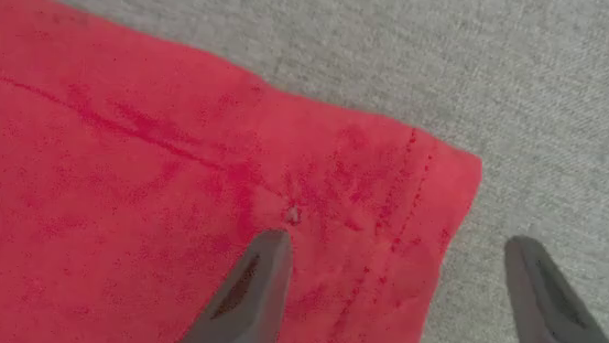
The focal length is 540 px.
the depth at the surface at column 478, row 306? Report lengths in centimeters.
Close to 12 centimeters.
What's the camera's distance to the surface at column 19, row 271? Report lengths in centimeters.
12 centimeters, roughly.
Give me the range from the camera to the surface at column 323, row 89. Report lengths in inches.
Close to 5 inches.
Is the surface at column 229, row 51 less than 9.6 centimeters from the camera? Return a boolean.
false
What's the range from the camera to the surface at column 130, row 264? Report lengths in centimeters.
I'd say 12 centimeters.
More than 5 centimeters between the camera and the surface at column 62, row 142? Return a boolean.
true
